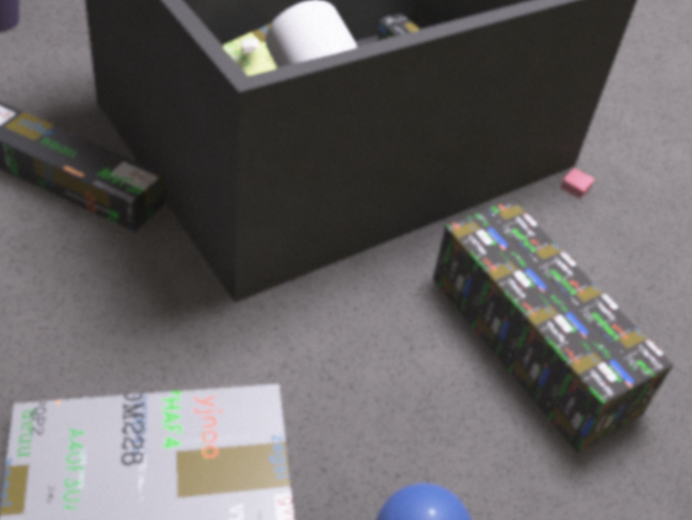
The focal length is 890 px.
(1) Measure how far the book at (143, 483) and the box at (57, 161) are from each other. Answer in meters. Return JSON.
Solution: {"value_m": 0.32}
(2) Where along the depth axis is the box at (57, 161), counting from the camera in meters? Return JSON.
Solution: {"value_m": 0.80}
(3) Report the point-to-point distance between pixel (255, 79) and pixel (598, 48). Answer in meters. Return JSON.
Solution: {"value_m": 0.36}
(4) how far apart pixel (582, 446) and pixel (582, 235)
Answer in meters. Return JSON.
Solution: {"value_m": 0.25}
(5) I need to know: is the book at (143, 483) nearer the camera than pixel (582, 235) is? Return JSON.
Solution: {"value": true}
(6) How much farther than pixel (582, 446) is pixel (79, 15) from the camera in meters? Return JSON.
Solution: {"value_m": 0.34}
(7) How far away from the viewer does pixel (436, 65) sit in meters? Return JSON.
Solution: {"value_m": 0.69}
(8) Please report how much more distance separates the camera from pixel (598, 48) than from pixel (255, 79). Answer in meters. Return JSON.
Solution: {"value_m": 0.19}
